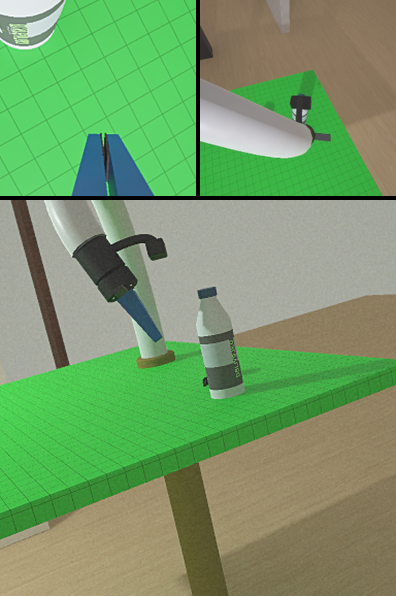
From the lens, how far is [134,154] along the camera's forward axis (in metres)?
0.25

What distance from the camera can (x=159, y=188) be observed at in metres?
0.26

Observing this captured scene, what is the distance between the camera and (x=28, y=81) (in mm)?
225

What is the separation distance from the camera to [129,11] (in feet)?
0.81

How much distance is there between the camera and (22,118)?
8.87 inches

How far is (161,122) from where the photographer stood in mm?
256

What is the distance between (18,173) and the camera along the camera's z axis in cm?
22.6
